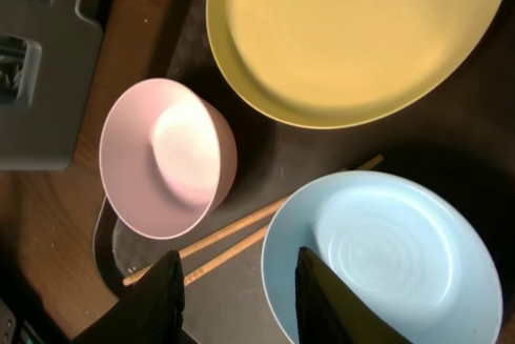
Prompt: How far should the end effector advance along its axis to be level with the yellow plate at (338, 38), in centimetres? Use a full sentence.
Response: The axial distance from the jaws to the yellow plate at (338, 38) is 17.1 cm.

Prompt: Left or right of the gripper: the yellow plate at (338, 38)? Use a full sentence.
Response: With respect to the fingers, the yellow plate at (338, 38) is located on the right.

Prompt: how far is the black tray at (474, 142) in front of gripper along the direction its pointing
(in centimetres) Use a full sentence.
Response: The fingertips would draw level with the black tray at (474, 142) after a forward move of 11.0 cm.

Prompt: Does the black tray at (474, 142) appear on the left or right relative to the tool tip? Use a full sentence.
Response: With respect to the fingers, the black tray at (474, 142) is located on the right.

